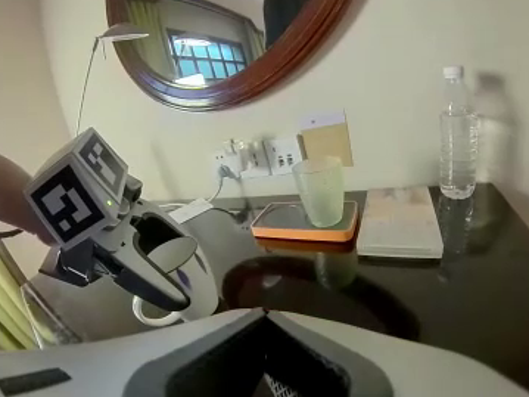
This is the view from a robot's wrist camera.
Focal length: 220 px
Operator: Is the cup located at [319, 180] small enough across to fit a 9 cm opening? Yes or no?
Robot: yes
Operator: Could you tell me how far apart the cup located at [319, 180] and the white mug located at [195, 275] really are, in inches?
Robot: 8.1
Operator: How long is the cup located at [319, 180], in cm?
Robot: 11.6
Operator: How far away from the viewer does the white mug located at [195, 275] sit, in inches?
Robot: 9.2
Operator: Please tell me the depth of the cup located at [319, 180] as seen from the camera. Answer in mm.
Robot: 311
